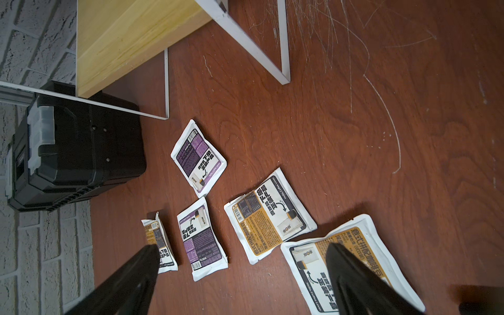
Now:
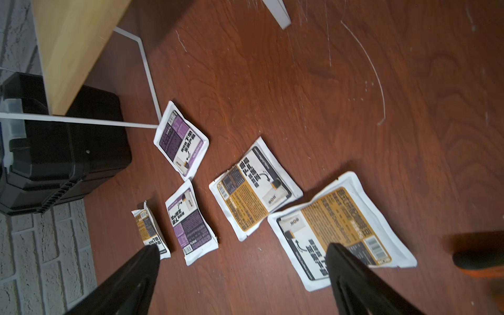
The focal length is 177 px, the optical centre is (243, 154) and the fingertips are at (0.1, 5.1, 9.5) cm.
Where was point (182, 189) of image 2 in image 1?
[195, 206]
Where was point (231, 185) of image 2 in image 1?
[246, 210]
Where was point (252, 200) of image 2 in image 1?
[267, 227]
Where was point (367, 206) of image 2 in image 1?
[380, 249]
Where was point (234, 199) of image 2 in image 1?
[248, 223]
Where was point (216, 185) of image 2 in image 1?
[232, 207]
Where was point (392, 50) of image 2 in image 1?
[409, 108]
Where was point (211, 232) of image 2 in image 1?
[222, 251]
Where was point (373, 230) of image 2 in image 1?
[384, 272]
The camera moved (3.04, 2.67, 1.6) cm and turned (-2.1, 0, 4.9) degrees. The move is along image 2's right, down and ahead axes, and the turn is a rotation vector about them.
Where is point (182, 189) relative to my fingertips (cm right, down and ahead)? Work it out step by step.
Match in image 1: (195, 206)
Lens distortion: small
Corrected for the turn = (195, 206) rotated by (2.1, 0, -4.9) degrees = (200, 203)
Disparity in x = 200 - 182 = 18 px
Pixels from centre = 200 - 243 = -43 px
Depth = (focal length · move right - pixels from centre · move ahead) / disparity = (177 · 3.04 - (-43) · 1.6) / 18 = (538.08 - (-68.8)) / 18 = 606.88 / 18 = 33.7 cm
Right of the camera ≈ -11.7 cm
Down from the camera ≈ 6.3 cm
Offset = (right, down, depth) - fingertips = (-11.7, 6.3, 33.7) - (0.1, 5.1, 9.5) = (-11.8, 1.2, 24.2) cm
Would closing now pinch that exact spot? no
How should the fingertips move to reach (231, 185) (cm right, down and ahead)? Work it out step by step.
Match in image 1: (246, 210)
Lens distortion: small
Corrected for the turn = (246, 210) rotated by (2.1, 0, -4.9) degrees = (250, 202)
Disparity in x = 250 - 231 = 19 px
Pixels from centre = 250 - 243 = 7 px
Depth = (focal length · move right - pixels from centre · move ahead) / disparity = (177 · 3.04 - 7 · 1.6) / 19 = (538.08 - 11.2) / 19 = 526.88 / 19 = 27.7 cm
Right of the camera ≈ -2.0 cm
Down from the camera ≈ 4.6 cm
Offset = (right, down, depth) - fingertips = (-2.0, 4.6, 27.7) - (0.1, 5.1, 9.5) = (-2.1, -0.5, 18.2) cm
Would closing now pinch that exact spot? no
